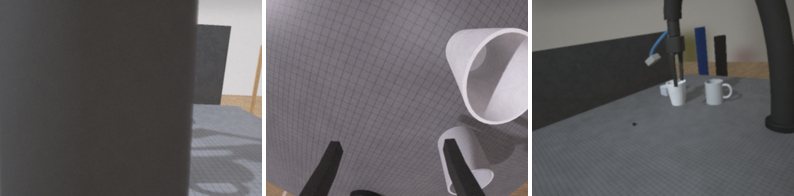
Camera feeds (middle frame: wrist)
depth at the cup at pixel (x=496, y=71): 166mm
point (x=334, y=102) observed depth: 232mm
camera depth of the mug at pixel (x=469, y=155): 195mm
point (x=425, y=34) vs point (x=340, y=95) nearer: Point (x=425, y=34)
